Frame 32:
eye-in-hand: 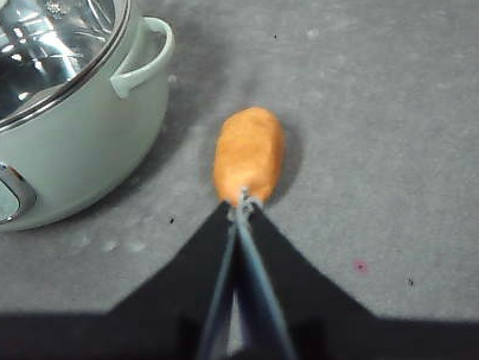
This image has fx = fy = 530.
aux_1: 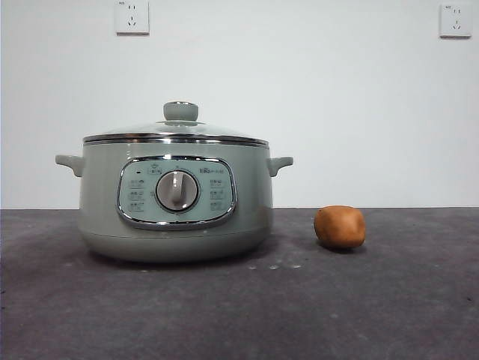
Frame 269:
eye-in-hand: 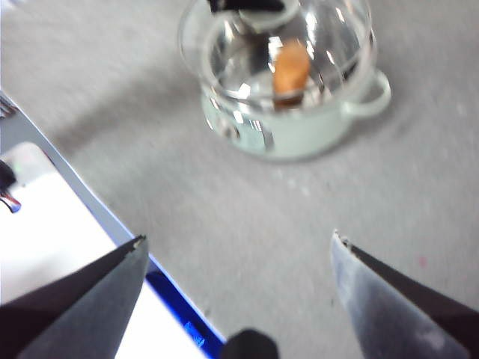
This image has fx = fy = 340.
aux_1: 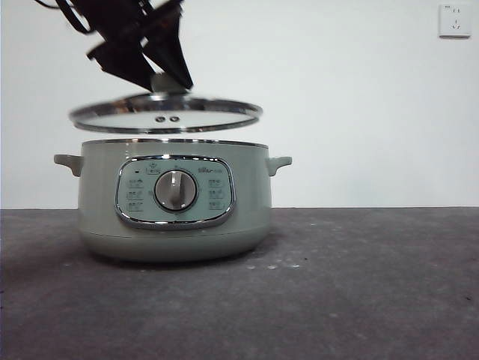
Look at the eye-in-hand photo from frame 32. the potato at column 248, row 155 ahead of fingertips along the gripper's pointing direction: 26.3 centimetres
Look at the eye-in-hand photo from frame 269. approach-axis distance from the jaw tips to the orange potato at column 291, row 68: 38.0 centimetres
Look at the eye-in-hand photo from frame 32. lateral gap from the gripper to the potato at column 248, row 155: right: 0.5 centimetres
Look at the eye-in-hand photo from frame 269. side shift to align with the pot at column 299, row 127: right: 6.8 centimetres
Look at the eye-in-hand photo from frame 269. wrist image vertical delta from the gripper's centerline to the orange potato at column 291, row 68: up: 4.5 centimetres
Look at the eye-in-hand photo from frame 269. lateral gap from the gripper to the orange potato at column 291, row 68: right: 6.5 centimetres
